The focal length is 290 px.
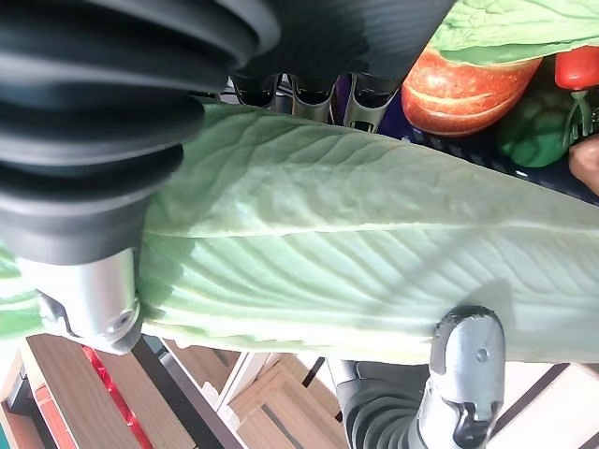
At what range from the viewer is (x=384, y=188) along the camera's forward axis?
0.098 meters

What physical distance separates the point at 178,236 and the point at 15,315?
48 mm

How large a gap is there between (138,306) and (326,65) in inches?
3.55

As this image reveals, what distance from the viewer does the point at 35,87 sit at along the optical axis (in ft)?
0.137

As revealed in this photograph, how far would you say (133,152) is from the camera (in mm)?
53

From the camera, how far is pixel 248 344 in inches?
3.98

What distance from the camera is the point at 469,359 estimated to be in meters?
0.100

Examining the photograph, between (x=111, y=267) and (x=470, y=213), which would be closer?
(x=111, y=267)

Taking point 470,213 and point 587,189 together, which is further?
point 587,189

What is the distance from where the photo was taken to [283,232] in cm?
8.8

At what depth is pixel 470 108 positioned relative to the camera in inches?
12.80

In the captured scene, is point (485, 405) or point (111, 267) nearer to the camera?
point (111, 267)

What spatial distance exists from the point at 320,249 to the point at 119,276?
2.18 inches

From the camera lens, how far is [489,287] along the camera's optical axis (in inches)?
4.09

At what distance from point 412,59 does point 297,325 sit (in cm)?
9.1

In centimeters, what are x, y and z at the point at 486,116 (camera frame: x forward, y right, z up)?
(33.3, 22.5, 13.6)

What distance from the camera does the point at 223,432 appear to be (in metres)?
0.499

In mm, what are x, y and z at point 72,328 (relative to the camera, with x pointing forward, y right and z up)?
(80, -57, -24)

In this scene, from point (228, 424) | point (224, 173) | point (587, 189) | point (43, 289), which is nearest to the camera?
point (43, 289)

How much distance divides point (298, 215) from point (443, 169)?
2.36 inches

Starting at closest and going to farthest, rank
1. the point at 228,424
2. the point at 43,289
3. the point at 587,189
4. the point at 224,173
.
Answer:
the point at 43,289 → the point at 224,173 → the point at 587,189 → the point at 228,424

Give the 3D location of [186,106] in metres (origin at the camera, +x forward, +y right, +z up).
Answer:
(0.061, -0.020, 0.027)
